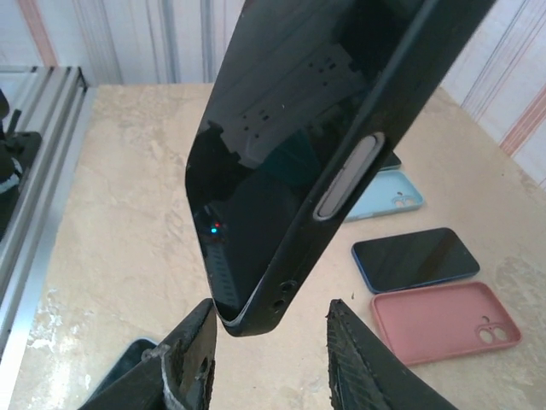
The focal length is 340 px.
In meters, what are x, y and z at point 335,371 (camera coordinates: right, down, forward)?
(0.017, 0.045, 0.089)

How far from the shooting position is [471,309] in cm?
37.3

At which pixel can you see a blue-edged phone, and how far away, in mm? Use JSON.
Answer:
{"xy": [415, 257], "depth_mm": 408}

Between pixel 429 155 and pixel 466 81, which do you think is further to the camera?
pixel 466 81

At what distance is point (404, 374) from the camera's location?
6.2 centimetres

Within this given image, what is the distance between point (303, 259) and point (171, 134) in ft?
1.685

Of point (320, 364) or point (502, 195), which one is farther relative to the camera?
point (502, 195)

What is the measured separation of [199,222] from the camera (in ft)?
0.343

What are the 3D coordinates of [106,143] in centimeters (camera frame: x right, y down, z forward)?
(-25.0, -9.1, 50.8)

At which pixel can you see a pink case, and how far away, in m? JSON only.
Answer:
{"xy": [444, 322], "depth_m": 0.360}

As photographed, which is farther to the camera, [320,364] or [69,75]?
[69,75]

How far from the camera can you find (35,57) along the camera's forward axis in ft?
2.049

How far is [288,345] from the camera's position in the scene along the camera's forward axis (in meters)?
0.331

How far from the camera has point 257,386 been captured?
0.998 feet

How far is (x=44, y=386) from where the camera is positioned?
0.947 feet

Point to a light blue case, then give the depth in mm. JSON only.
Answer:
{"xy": [384, 194], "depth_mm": 482}

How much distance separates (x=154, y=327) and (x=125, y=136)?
12.52 inches

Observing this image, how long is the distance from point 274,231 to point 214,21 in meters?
0.677

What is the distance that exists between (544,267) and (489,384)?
7.74 inches

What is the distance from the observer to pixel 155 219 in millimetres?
420
